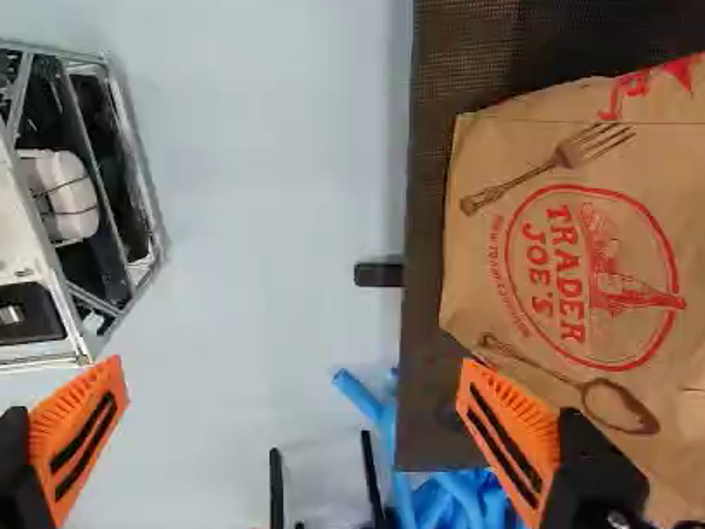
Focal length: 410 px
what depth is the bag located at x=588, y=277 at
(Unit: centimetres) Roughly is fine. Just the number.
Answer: 42
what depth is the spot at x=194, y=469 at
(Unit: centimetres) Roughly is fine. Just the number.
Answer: 153
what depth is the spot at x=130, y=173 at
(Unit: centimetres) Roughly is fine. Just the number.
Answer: 101
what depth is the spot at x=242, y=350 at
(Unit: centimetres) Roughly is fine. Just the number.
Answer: 136
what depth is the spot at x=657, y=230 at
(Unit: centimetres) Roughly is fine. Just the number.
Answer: 35
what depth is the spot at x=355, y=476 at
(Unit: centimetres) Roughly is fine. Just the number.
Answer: 164
